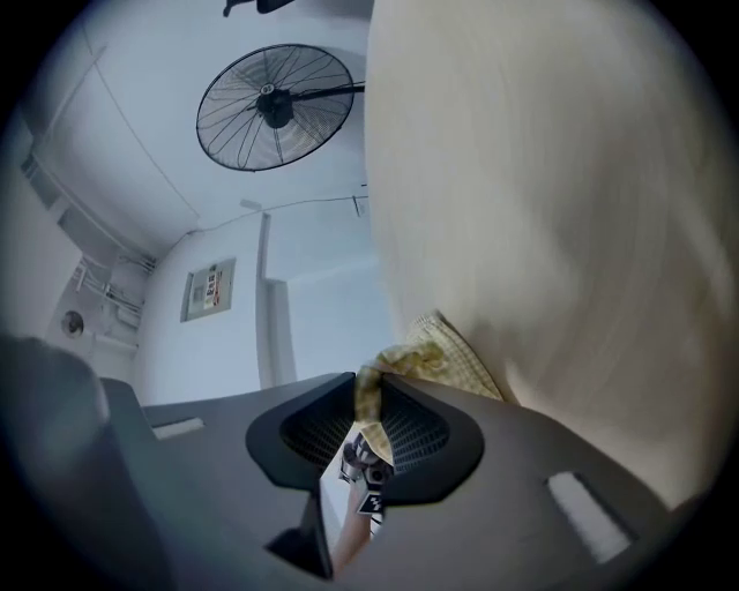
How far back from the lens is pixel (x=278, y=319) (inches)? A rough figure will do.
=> 41 inches.
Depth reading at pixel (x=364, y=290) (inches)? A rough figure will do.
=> 44 inches.
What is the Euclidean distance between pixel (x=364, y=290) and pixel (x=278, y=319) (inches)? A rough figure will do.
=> 23 inches.
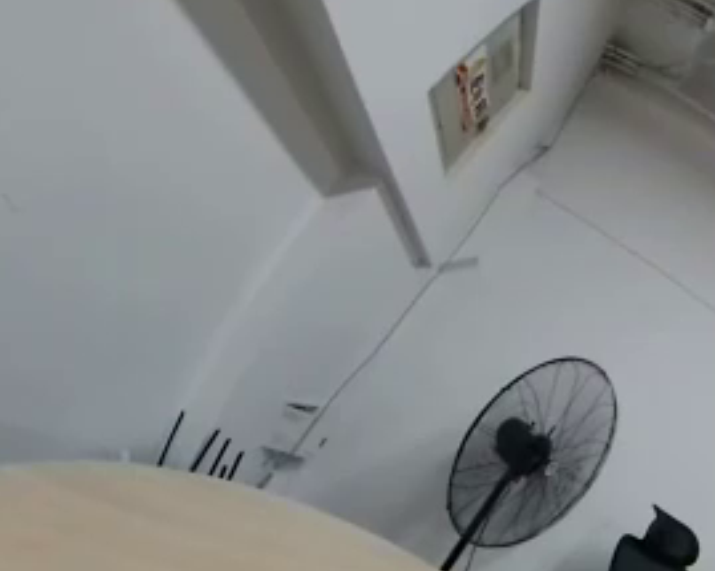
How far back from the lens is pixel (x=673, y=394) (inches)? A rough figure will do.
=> 52 inches.
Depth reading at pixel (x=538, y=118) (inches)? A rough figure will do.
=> 68 inches.
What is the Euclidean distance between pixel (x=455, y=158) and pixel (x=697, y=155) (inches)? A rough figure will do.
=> 55 inches.
